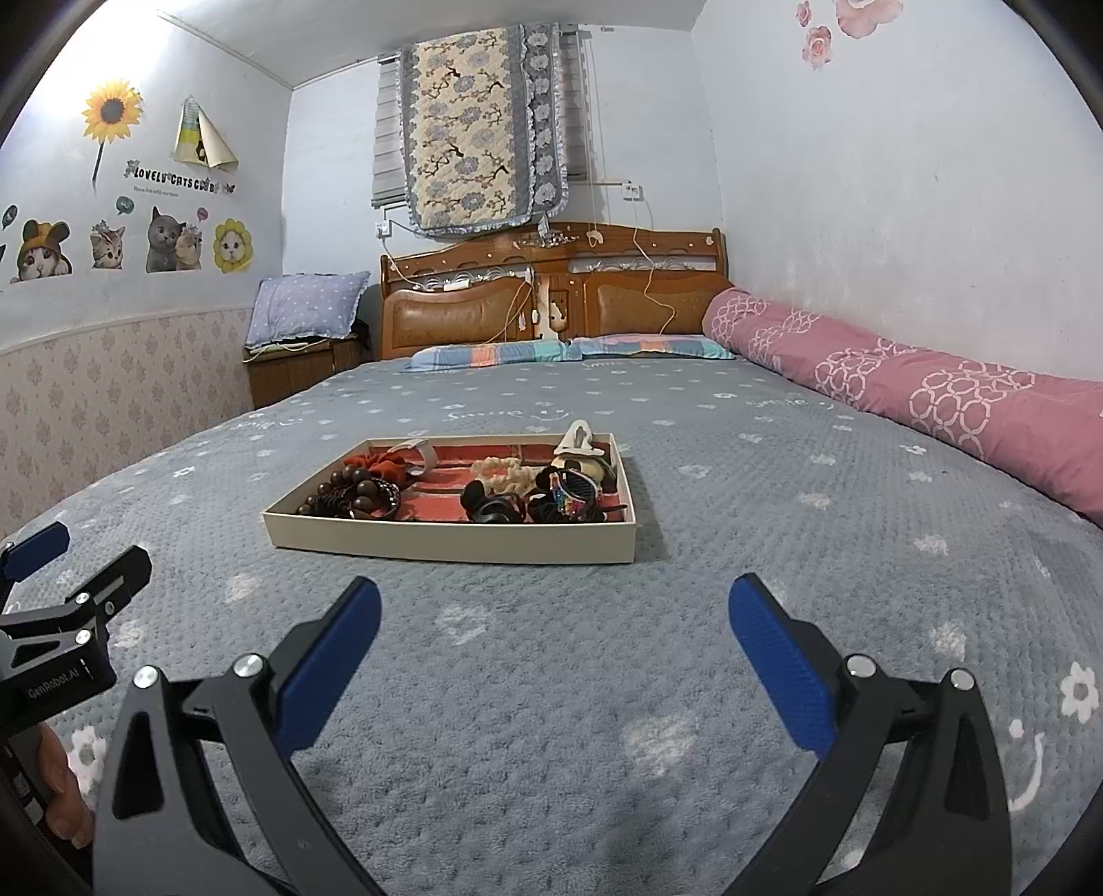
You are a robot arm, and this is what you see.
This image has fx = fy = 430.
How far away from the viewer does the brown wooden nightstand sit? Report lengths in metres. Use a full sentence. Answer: Measured from the camera, the brown wooden nightstand is 1.799 meters away.
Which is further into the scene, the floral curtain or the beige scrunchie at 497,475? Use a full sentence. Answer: Of the floral curtain and the beige scrunchie at 497,475, the one farther from the camera is the floral curtain.
